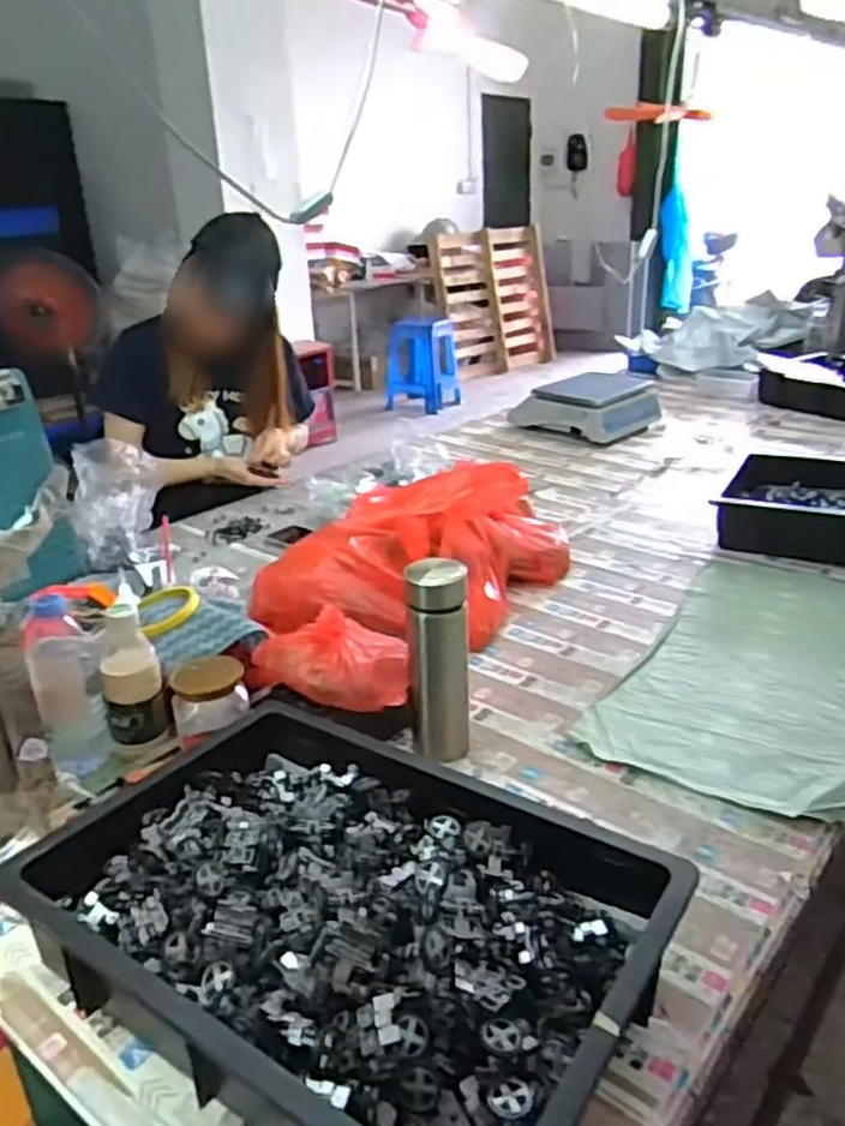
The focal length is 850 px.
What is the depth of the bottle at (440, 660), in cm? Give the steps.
Edge pixels: (435, 557), (439, 762)
Physical size ≈ 20.9 cm
Size in pixels = sqrt((439 - 435)^2 + (762 - 557)^2) = 205 px
Distance = focal length * physical size / size in pixels = 850 * 20.9 / 205 = 86.7 cm
